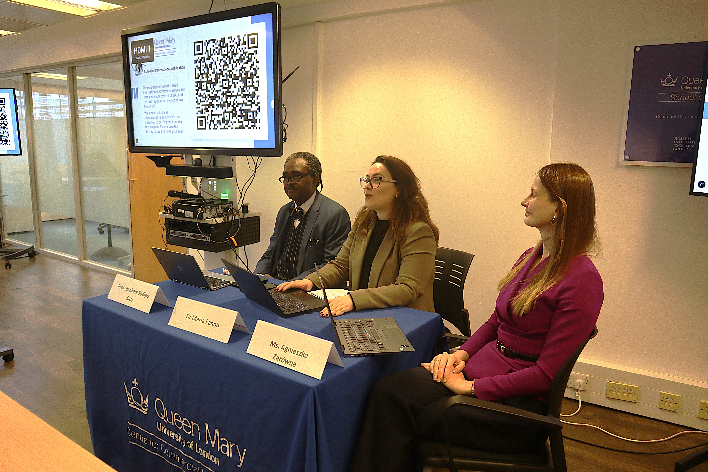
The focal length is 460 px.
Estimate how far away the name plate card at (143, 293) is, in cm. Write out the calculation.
Edge pixels: (112, 284), (170, 305)
Physical span: about 25.2 cm
Span in the image = sqrt((170 - 112)^2 + (305 - 284)^2) = 62 px
Distance from the camera = focal length * physical span / span in the image = 460 * 25.2 / 62 = 187.0 cm
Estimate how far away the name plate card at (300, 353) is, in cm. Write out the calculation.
Edge pixels: (252, 334), (343, 365)
Physical span: about 28.1 cm
Span in the image = sqrt((343 - 252)^2 + (365 - 334)^2) = 96 px
Distance from the camera = focal length * physical span / span in the image = 460 * 28.1 / 96 = 134.6 cm
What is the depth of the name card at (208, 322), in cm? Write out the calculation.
Edge pixels: (173, 308), (249, 332)
Physical span: about 27.6 cm
Span in the image = sqrt((249 - 173)^2 + (332 - 308)^2) = 80 px
Distance from the camera = focal length * physical span / span in the image = 460 * 27.6 / 80 = 158.7 cm
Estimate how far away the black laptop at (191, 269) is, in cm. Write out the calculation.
Edge pixels: (157, 258), (234, 280)
Physical span: about 35.7 cm
Span in the image = sqrt((234 - 157)^2 + (280 - 258)^2) = 80 px
Distance from the camera = focal length * physical span / span in the image = 460 * 35.7 / 80 = 205.3 cm
